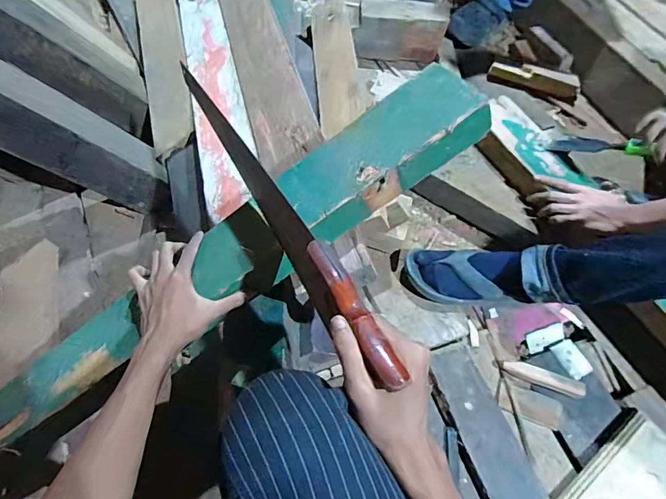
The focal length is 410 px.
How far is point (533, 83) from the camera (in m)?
1.081
